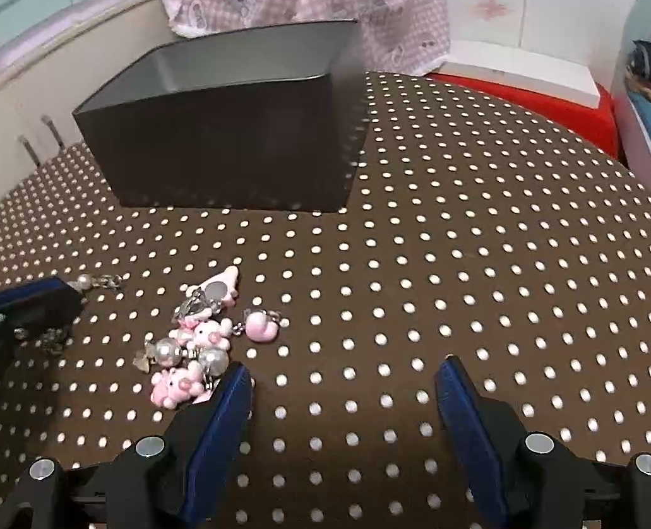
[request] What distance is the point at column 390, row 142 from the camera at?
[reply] 218 millimetres
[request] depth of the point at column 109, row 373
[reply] 140 millimetres
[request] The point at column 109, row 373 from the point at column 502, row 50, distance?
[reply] 1444 millimetres
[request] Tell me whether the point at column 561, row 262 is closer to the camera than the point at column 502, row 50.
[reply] yep
